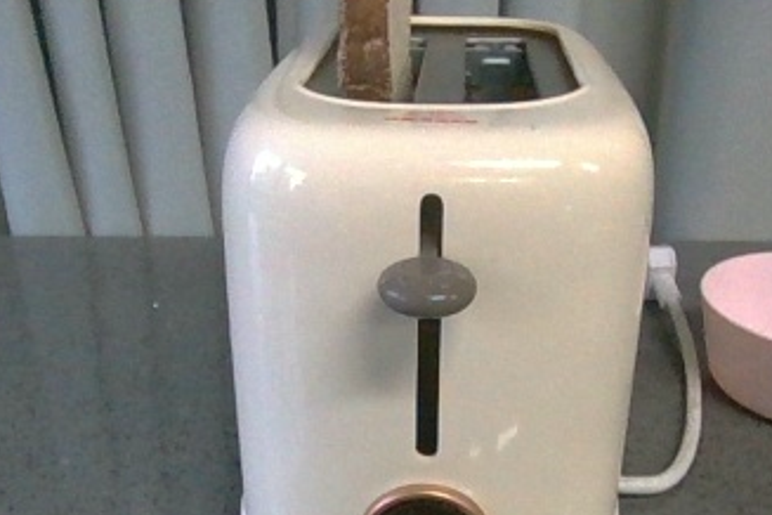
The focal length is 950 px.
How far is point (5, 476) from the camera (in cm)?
38.7
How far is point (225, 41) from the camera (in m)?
0.567
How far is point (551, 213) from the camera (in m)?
0.244
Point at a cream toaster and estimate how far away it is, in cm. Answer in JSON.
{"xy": [435, 251], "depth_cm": 24.4}
